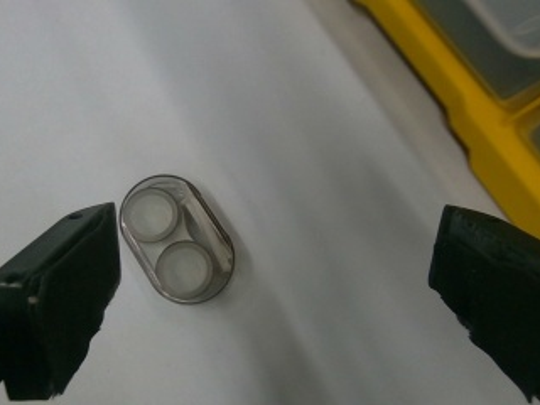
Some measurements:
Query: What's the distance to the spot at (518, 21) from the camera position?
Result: Depth: 16.2 cm.
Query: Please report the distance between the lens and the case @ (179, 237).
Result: The case @ (179, 237) sits about 16.4 cm away.
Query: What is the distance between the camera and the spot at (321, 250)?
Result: Estimated at 18.8 cm.
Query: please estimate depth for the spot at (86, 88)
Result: Close to 19.7 cm.
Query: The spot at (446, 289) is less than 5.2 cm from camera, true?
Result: nope
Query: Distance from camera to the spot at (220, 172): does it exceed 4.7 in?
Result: yep
